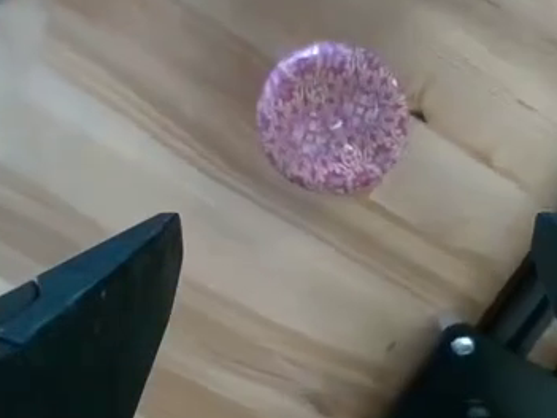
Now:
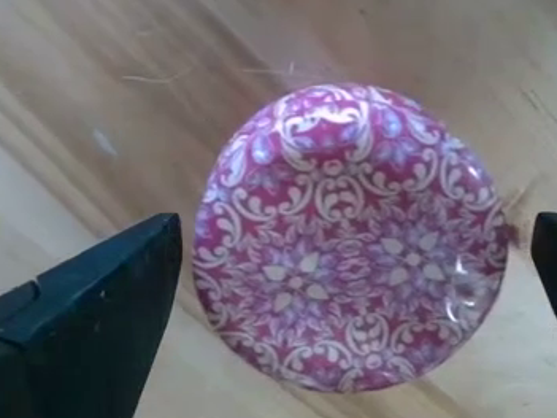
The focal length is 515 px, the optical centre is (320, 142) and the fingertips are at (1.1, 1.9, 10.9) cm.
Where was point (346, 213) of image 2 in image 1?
[322, 96]
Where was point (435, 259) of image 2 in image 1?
[369, 108]
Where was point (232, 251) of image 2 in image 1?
[276, 128]
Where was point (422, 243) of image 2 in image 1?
[361, 101]
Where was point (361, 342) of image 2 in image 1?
[349, 160]
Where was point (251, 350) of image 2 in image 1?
[298, 176]
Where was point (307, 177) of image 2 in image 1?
[299, 84]
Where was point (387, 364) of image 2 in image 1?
[366, 169]
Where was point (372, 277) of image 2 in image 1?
[344, 125]
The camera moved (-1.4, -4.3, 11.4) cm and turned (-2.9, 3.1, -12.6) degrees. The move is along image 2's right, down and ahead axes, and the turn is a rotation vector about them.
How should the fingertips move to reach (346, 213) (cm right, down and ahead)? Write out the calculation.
In image 1: (322, 96)
Lens distortion: small
Without the rotation = (322, 96) rotated by (2.9, -3.1, 12.6) degrees = (307, 68)
Shift in y = 68 − 213 = -145 px
Pixels from centre = 68 − 142 = -74 px
Depth = (focal length × move down − pixels from centre × move ahead) / shift = (515 × (-4.3) − (-74) × 11.4) / (-145) = (-2214.5 − (-843.6)) / (-145) = -1370.9 / (-145) = 9.5 cm
Right of the camera = (x − centre x) × depth / focal length = (346 − 320) × 9.5 / 515 = 0.5 cm
Down from the camera = (y − centre y) × depth / focal length = (213 − 142) × 9.5 / 515 = 1.3 cm
Offset = (right, down, depth) − fingertips = (0.5, 1.3, 9.5) − (1.1, 1.9, 10.9) = (-0.6, -0.6, -1.4) cm
Would closing now pinch that exact spot? maybe
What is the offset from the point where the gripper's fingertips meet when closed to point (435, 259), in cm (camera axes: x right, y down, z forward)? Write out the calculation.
In image 1: (369, 108)
Lens distortion: small
Without the rotation = (369, 108) rotated by (2.9, -3.1, 12.6) degrees = (350, 91)
Shift in y = 91 − 259 = -168 px
Pixels from centre = 91 − 142 = -51 px
Depth = (focal length × move down − pixels from centre × move ahead) / shift = (515 × (-4.3) − (-51) × 11.4) / (-168) = (-2214.5 − (-581.4)) / (-168) = -1633.1 / (-168) = 9.7 cm
Right of the camera = (x − centre x) × depth / focal length = (435 − 320) × 9.7 / 515 = 2.2 cm
Down from the camera = (y − centre y) × depth / focal length = (259 − 142) × 9.7 / 515 = 2.2 cm
Offset = (right, down, depth) − fingertips = (2.2, 2.2, 9.7) − (1.1, 1.9, 10.9) = (1.1, 0.3, -1.2) cm
Would closing now pinch that exact spot? yes
